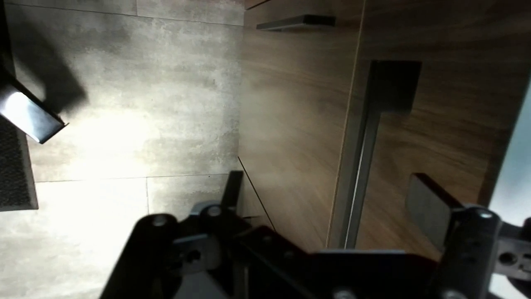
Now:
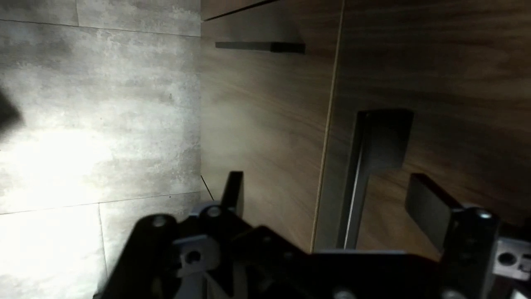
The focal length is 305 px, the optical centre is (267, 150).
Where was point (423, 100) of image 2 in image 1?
[429, 51]
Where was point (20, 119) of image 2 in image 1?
[85, 98]
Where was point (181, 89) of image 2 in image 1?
[224, 75]
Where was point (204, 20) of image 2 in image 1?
[247, 9]
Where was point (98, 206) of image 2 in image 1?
[146, 180]
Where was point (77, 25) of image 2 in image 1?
[135, 14]
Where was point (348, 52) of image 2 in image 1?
[371, 19]
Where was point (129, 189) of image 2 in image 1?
[173, 166]
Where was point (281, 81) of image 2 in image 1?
[313, 54]
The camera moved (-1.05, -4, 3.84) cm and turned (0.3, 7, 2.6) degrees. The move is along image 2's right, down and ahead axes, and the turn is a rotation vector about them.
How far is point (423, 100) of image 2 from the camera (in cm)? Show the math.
In image 1: (429, 51)
Lens distortion: small
Without the rotation = (429, 51) rotated by (-0.3, -7, -2.6) degrees = (379, 52)
Shift in y = 52 - 100 = -48 px
Pixels from centre = 52 - 150 = -98 px
Depth = (focal length · move down - pixels from centre · move ahead) / shift = (305 · (-4) - (-98) · 3.84) / (-48) = (-1220 - (-376.32)) / (-48) = -843.68 / (-48) = 17.6 cm
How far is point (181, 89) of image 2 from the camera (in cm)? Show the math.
In image 1: (224, 75)
Lens distortion: small
Without the rotation = (224, 75) rotated by (-0.3, -7, -2.6) degrees = (182, 78)
Shift in y = 78 - 89 = -11 px
Pixels from centre = 78 - 150 = -72 px
Depth = (focal length · move down - pixels from centre · move ahead) / shift = (305 · (-4) - (-72) · 3.84) / (-11) = (-1220 - (-276.48)) / (-11) = -943.52 / (-11) = 85.8 cm
